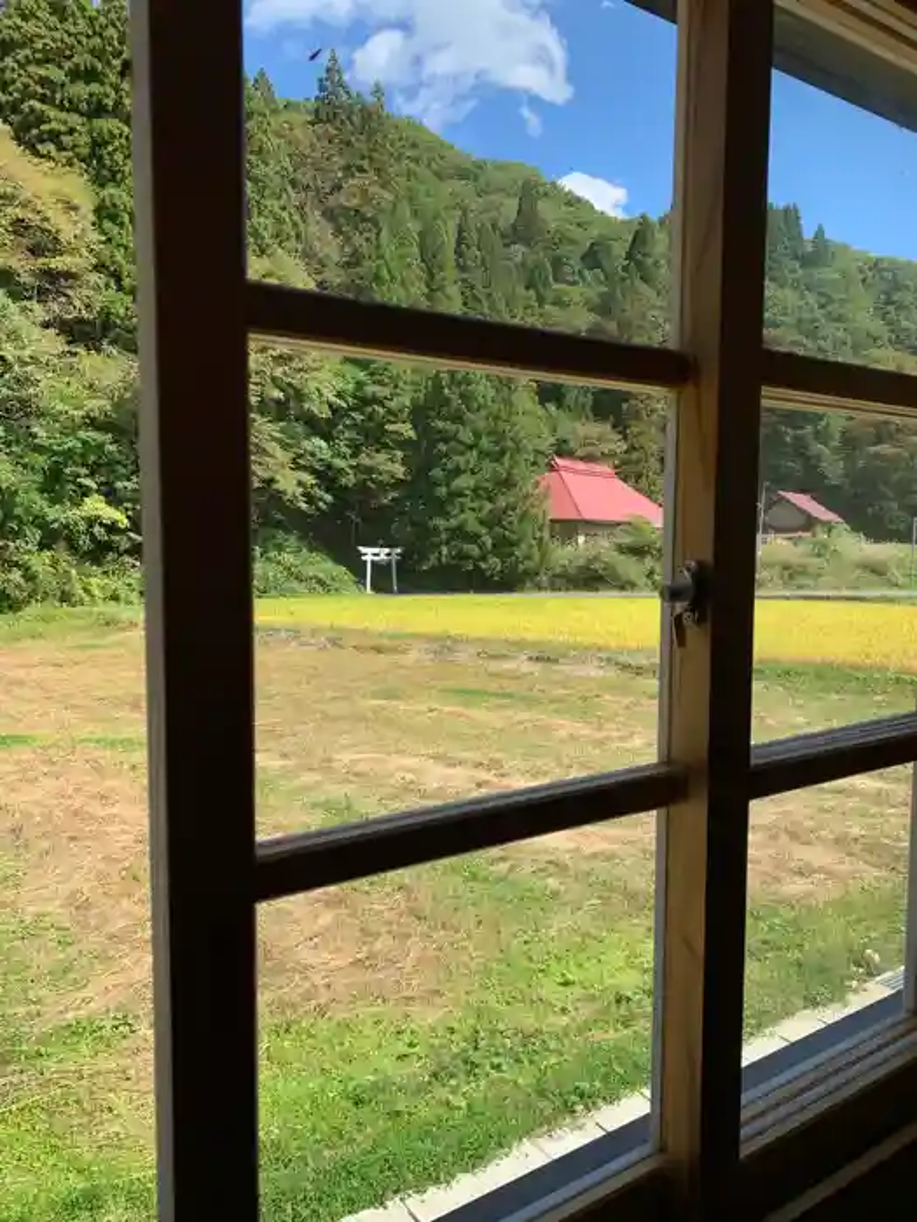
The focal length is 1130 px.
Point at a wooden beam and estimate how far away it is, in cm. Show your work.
Location: (455, 341)
Edges: (248, 309), (689, 376)
Size in pixels = sqrt((689 - 248)^2 + (376 - 309)^2) = 446 px
Actual size ≈ 28.7 cm
Depth = focal length * actual size / size in pixels = 1130 * 28.7 / 446 = 72.7 cm
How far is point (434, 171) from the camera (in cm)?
75.0
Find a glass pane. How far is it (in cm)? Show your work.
Location: (451, 585)
Edges: (406, 805), (486, 376)
Size in pixels = sqrt((486 - 406)^2 + (805 - 376)^2) = 436 px
Actual size ≈ 29.9 cm
Depth = focal length * actual size / size in pixels = 1130 * 29.9 / 436 = 77.5 cm
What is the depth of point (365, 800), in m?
0.728
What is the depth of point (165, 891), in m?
0.620
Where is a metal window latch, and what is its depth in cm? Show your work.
Location: (689, 597)
Edges: (678, 646), (697, 561)
Size in pixels = sqrt((697 - 678)^2 + (646 - 561)^2) = 87 px
Actual size ≈ 6.7 cm
Depth = focal length * actual size / size in pixels = 1130 * 6.7 / 87 = 87.0 cm
